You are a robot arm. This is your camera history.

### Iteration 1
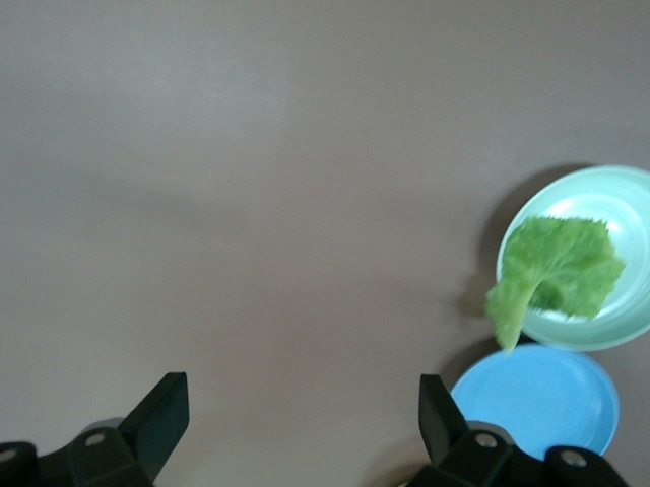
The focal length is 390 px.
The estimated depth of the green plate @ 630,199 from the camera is 402 mm.
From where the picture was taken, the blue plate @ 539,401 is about 467 mm away.
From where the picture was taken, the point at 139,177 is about 436 mm away.

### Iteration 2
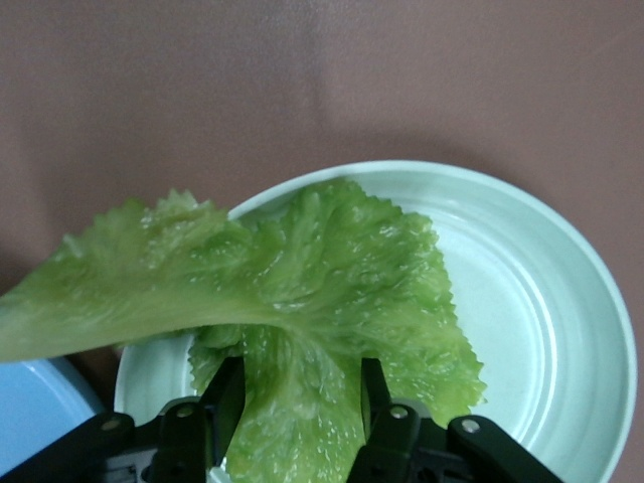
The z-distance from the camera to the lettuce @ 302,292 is 124 mm.
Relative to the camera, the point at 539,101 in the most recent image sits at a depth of 150 mm.
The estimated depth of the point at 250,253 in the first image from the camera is 450 mm.
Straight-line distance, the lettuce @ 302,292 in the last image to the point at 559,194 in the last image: 116 mm.
